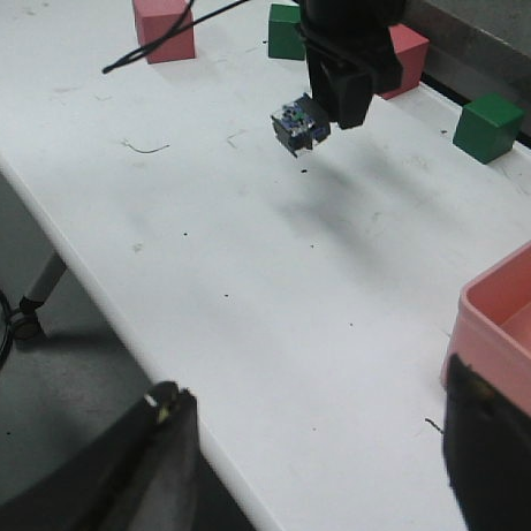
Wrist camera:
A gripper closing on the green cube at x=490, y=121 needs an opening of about 6.3 cm.
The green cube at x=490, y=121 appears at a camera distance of 59.5 cm.
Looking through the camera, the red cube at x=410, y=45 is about 66.2 cm away.
